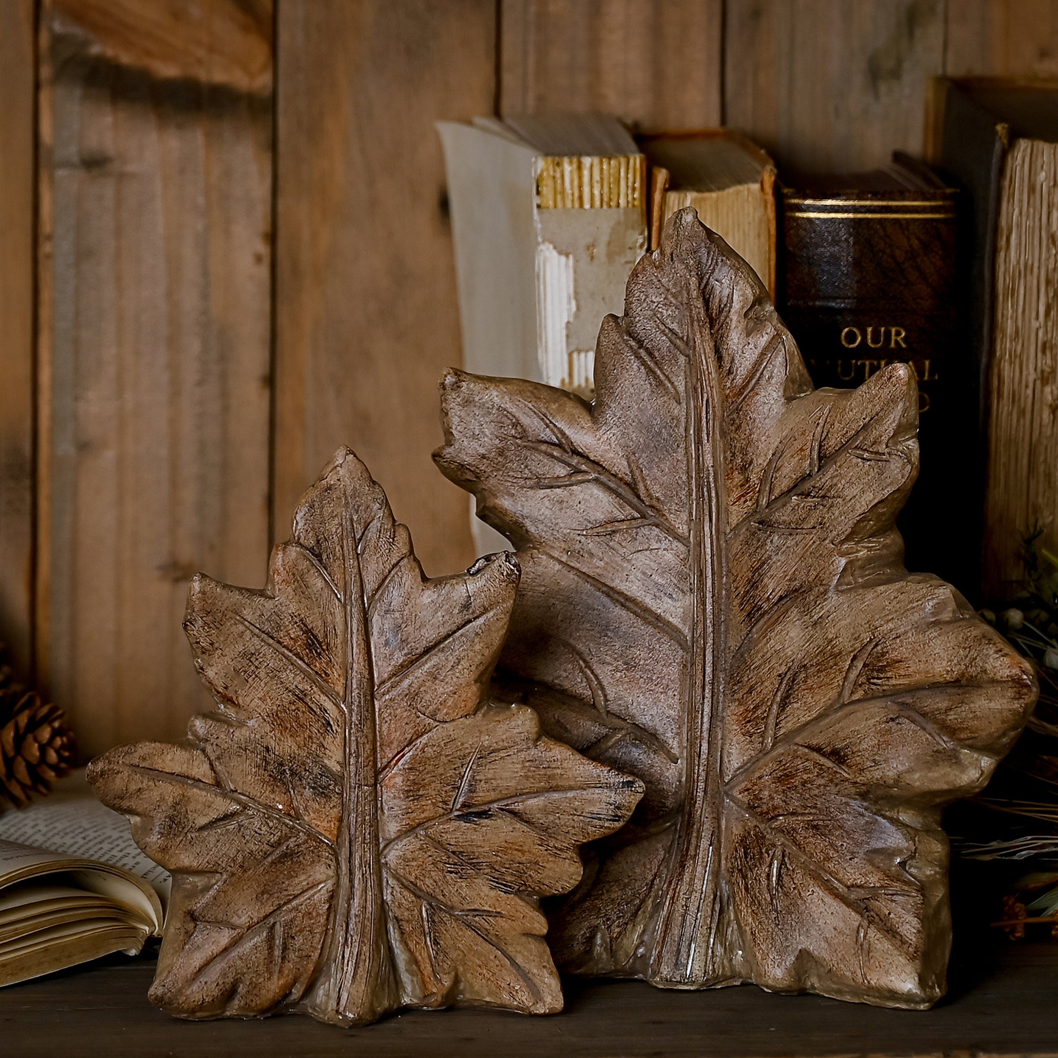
<question>How far back from the lens is the cream colored book located at (542,244)? Tell me briefly.</question>
<answer>The depth is 20 inches.</answer>
<question>how far away is the dark leather book located at (888,318) from the cream colored book located at (542,244)
Tell me briefly.</question>
<answer>Estimated: 4 inches.</answer>
<question>Is it the dark leather book located at (888,318) or the brown resin leaf sculpture located at (739,641) that's farther from the camera? Tell me briefly.</question>
<answer>The farther one is the dark leather book.</answer>
<question>Need the farther of pixel (232,821) and pixel (6,650) from the camera. Tell me briefly.</question>
<answer>I'd go with pixel (6,650).</answer>
<question>the depth at pixel (596,636)? Tell me briefly.</question>
<answer>Pixel (596,636) sits about 17 inches away.</answer>
